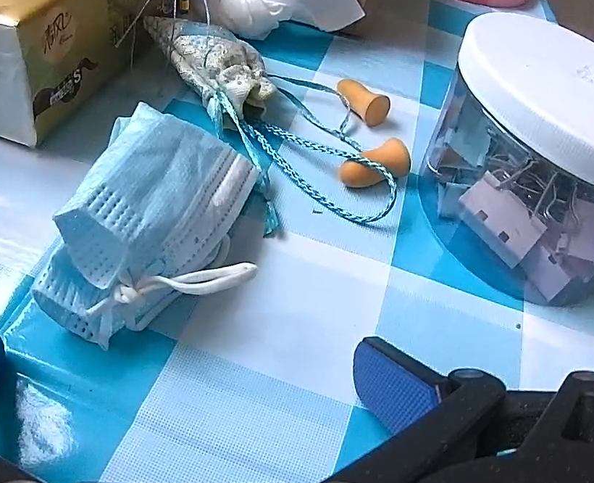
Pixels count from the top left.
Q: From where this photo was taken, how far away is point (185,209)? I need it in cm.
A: ~15.3 cm
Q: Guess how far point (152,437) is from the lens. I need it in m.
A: ~0.135 m
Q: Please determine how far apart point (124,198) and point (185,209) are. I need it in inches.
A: ~0.8 in
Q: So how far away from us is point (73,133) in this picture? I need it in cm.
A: ~20.9 cm
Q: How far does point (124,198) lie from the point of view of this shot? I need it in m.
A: ~0.137 m
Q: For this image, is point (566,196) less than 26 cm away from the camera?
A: yes
